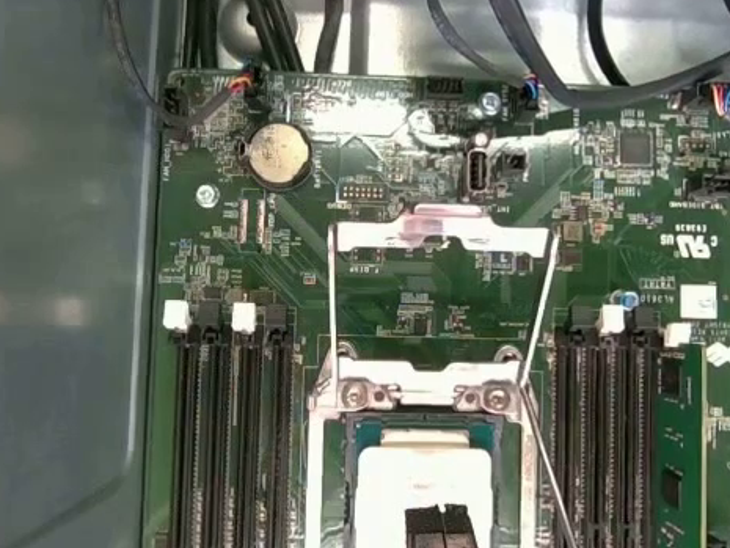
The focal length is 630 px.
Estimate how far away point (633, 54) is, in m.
0.23
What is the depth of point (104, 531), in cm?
17.7
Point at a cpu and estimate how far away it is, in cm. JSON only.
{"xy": [423, 460], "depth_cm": 19.8}
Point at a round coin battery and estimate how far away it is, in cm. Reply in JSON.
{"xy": [278, 153], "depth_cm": 20.4}
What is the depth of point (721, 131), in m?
0.22
